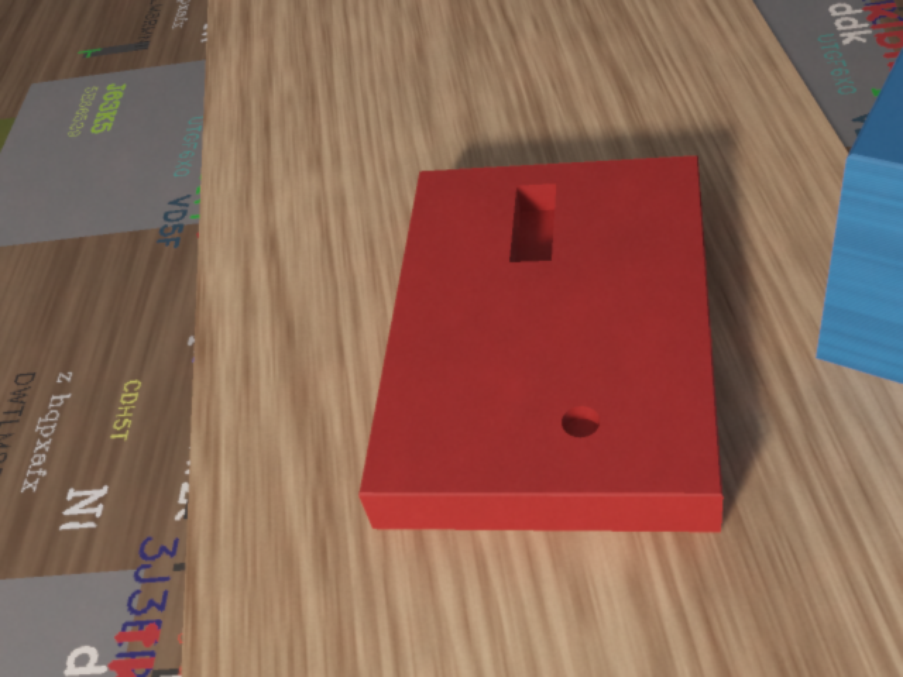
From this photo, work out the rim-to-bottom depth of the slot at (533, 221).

about 0.4 in

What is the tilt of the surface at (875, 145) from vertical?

about 90°

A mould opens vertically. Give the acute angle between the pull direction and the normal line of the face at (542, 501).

about 88°

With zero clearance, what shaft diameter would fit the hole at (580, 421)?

about 0.4 in

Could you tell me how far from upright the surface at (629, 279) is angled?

about 90°

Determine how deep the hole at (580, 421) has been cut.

about 0.2 in

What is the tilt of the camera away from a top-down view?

about 42°

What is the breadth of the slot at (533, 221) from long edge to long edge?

about 0.5 in

